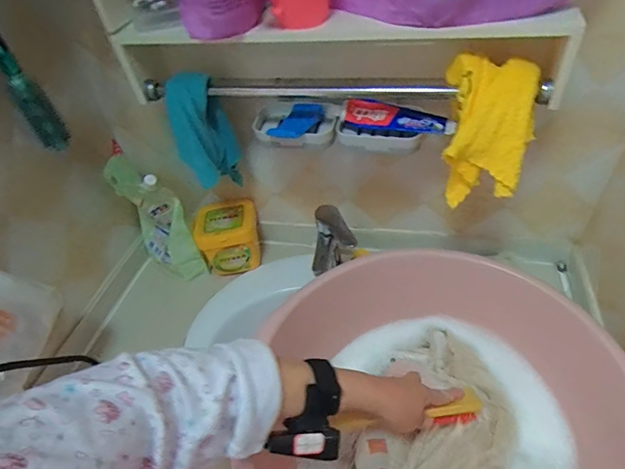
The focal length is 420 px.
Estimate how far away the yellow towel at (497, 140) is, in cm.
54.9
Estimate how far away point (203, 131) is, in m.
0.635
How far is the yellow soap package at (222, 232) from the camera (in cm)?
88.1
